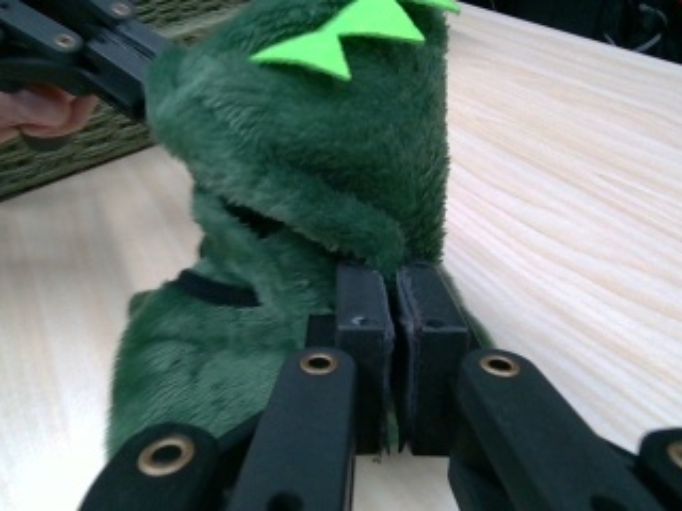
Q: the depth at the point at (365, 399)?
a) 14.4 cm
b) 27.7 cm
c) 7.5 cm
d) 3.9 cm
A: c
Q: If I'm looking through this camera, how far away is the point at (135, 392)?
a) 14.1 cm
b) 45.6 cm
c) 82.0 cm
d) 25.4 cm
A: a
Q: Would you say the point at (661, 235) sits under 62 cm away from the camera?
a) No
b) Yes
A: b
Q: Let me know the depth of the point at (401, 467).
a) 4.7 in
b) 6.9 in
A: b
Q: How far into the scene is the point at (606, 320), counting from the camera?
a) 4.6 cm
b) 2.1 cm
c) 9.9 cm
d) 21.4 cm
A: d
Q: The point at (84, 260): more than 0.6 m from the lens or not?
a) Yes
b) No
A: b
